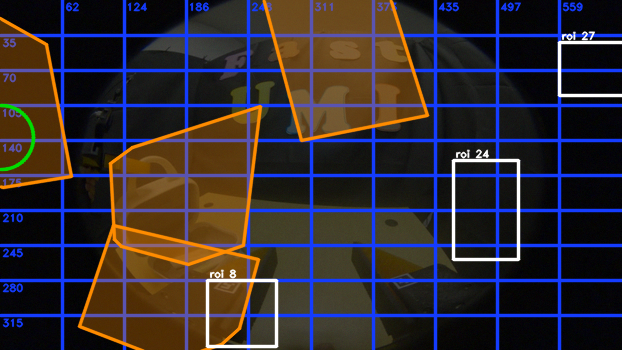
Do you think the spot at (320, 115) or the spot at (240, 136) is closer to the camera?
spot at (320, 115)

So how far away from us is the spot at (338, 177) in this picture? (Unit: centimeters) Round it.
81

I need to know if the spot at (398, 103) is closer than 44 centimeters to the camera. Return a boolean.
false

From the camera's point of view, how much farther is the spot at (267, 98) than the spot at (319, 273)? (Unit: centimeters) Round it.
45

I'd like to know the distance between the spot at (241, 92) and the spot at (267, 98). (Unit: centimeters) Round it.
23

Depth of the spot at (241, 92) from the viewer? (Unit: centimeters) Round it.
80

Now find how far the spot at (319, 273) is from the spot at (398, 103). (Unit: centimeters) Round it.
90

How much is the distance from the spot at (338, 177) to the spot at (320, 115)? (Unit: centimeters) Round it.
38

